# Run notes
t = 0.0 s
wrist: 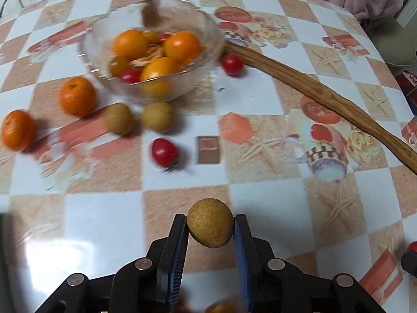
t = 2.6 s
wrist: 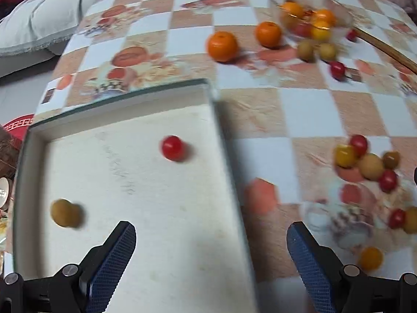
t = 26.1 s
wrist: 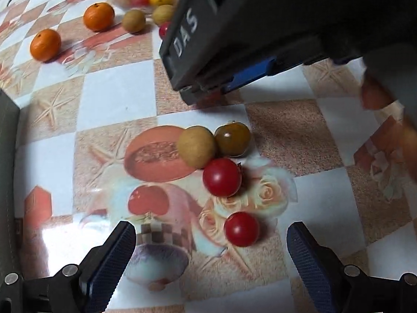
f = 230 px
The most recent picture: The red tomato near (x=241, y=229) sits 116 millimeters from the camera.
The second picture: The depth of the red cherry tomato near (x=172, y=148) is 190 millimeters.
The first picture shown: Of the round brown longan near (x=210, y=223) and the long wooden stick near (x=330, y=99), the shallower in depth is the round brown longan.
